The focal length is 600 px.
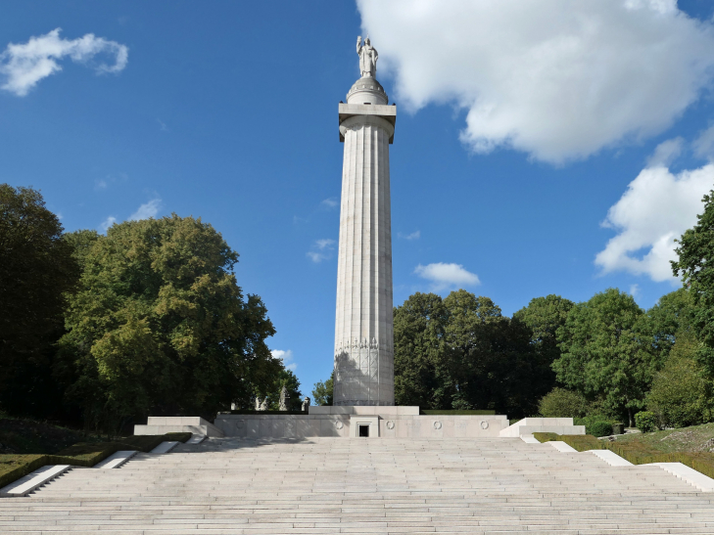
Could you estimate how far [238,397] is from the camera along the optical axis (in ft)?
112

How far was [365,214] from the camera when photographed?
3278 centimetres

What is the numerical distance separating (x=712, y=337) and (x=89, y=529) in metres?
23.1

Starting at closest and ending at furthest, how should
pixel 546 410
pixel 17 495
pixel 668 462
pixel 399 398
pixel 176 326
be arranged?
1. pixel 17 495
2. pixel 668 462
3. pixel 176 326
4. pixel 546 410
5. pixel 399 398

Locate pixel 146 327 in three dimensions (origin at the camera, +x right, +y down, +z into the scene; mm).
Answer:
(-9724, 2757, 27867)

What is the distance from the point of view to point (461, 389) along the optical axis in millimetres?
49633

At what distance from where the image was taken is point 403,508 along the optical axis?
13.5m

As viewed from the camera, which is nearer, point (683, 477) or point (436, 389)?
point (683, 477)

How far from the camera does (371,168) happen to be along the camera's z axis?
33.8m

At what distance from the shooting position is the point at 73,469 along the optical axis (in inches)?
669

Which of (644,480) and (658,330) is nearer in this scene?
(644,480)

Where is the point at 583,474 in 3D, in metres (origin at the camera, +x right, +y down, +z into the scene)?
(6.48, 5.94, 17.29)

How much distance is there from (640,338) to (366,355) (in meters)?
22.4

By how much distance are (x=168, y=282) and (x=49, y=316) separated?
8.14m

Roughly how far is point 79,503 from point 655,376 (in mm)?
35803

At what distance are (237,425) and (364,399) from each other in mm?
6351

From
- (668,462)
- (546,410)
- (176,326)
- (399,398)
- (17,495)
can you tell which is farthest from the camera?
(399,398)

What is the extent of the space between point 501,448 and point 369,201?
15.6m

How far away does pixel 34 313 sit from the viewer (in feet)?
75.8

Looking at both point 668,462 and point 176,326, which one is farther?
point 176,326

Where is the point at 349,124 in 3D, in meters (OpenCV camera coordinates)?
(-0.45, -8.26, 34.87)

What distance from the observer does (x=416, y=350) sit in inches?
1961

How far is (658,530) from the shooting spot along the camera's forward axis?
12740 millimetres
